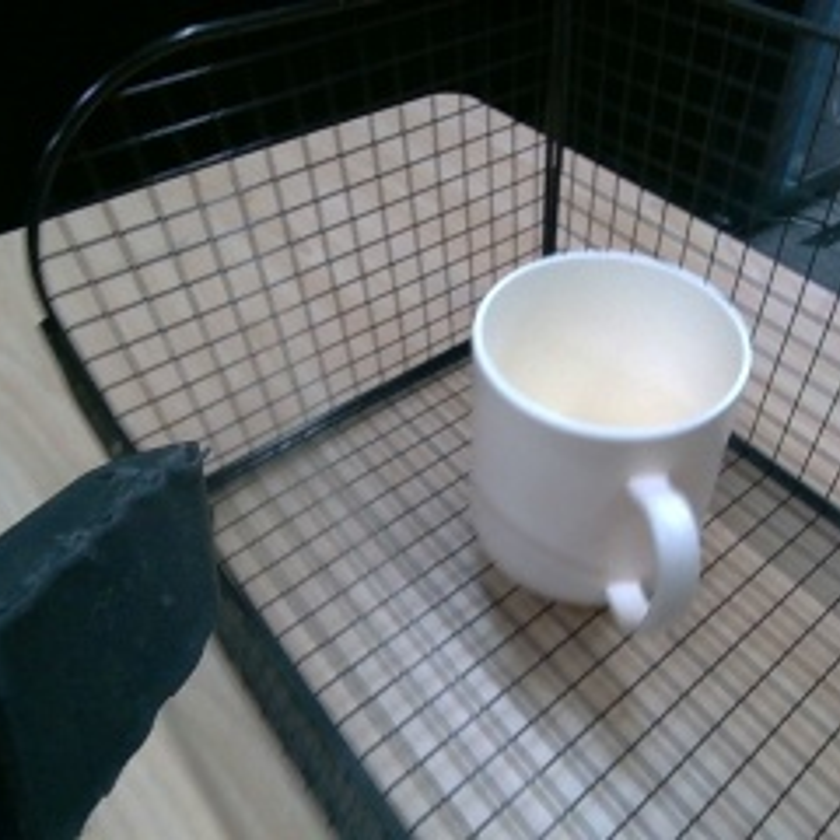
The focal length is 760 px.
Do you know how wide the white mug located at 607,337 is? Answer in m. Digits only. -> 0.073
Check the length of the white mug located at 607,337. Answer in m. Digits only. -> 0.114
